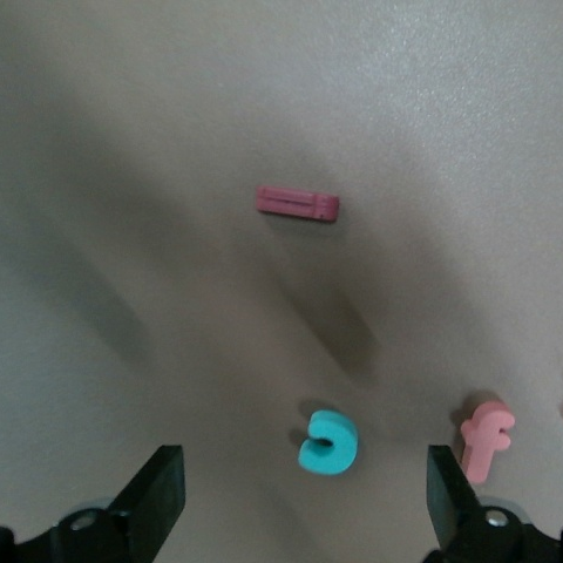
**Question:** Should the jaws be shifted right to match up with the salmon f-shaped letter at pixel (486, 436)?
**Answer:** Yes

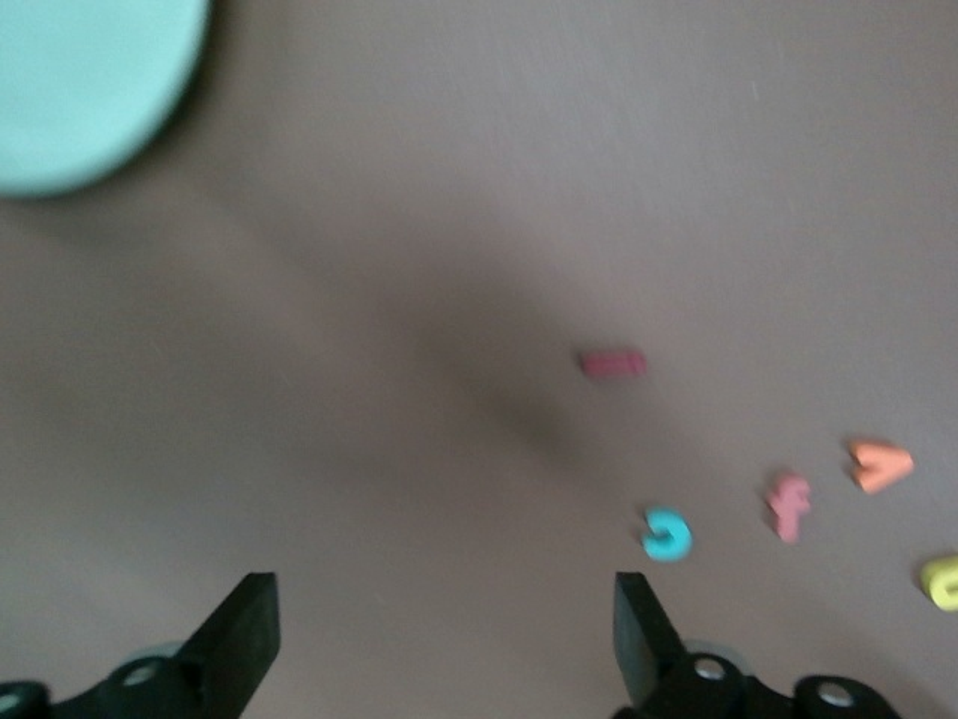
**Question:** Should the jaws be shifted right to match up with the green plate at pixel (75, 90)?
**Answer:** No

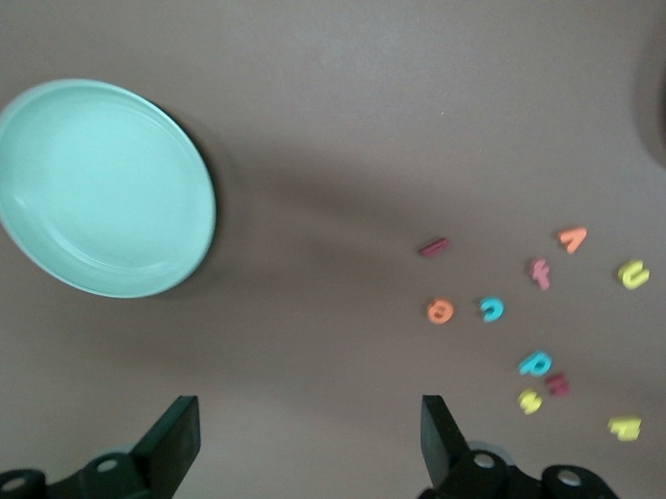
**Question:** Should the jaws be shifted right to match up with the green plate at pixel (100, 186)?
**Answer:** No

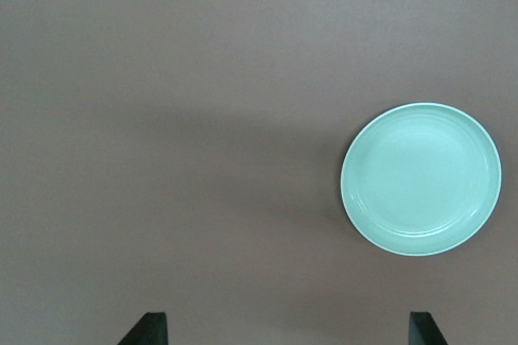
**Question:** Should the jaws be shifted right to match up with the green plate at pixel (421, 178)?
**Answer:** Yes

